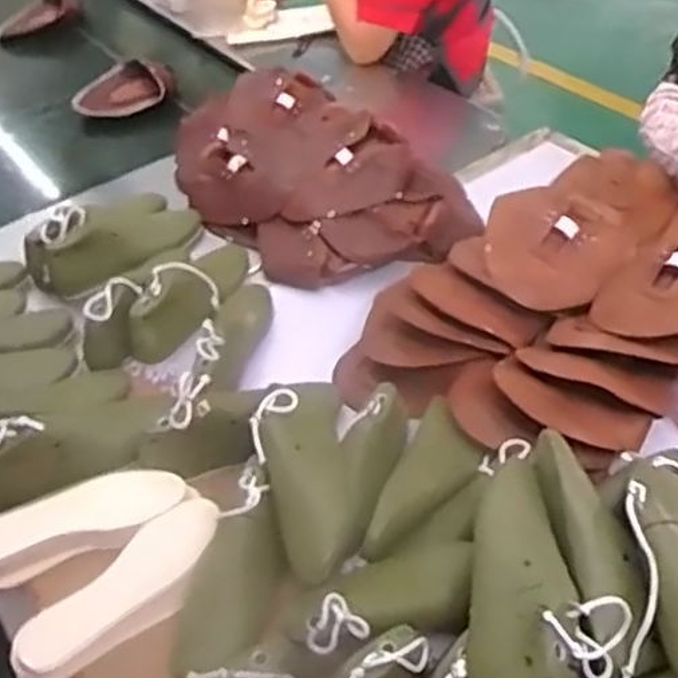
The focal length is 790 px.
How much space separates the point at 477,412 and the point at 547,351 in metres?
0.132

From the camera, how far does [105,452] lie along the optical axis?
95.0 cm

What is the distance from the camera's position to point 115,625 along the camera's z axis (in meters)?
0.817

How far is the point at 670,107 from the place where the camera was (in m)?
1.362

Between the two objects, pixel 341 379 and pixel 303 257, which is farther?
pixel 303 257

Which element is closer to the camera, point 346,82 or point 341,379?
point 341,379

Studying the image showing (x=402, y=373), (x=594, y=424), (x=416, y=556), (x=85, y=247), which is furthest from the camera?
(x=85, y=247)

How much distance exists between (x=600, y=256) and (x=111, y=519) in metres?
0.711

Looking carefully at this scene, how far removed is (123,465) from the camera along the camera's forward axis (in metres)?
0.947

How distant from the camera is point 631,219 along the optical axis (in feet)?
4.229

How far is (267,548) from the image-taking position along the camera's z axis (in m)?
0.831

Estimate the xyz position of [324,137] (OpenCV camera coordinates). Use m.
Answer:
(-0.023, -0.327, 1.292)

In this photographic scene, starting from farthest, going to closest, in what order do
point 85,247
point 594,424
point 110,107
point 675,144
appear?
point 110,107 → point 675,144 → point 85,247 → point 594,424

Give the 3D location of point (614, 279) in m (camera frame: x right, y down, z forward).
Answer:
(0.365, -0.079, 1.049)

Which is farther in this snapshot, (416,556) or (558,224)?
(558,224)

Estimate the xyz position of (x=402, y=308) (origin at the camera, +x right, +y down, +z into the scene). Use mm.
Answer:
(83, -39, 1037)

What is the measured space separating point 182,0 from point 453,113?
0.723m

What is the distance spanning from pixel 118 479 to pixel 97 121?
106.1 centimetres

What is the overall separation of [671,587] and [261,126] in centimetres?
100.0

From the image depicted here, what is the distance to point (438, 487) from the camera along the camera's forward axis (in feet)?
2.791

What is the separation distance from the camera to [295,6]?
1911mm

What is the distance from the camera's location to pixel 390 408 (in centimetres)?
93.7

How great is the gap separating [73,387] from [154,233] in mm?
329
